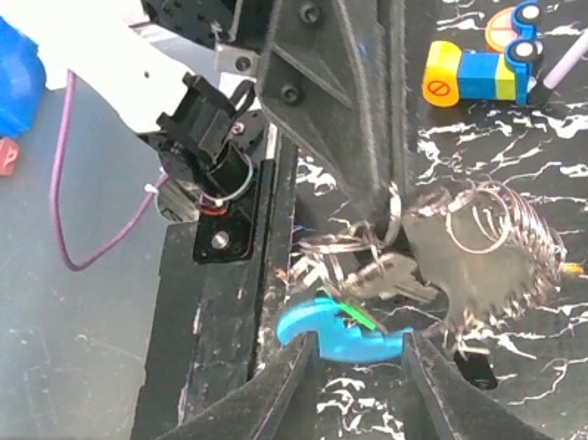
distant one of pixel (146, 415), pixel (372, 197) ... Pixel (146, 415)
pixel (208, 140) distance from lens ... 57.1 centimeters
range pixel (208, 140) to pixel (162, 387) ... 25.0 centimeters
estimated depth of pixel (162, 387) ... 58.9 centimeters
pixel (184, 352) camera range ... 60.0 centimeters
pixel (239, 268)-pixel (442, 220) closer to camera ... Pixel (442, 220)
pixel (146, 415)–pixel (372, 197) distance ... 48.7 centimeters
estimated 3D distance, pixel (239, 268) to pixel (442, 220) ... 47.0 centimeters
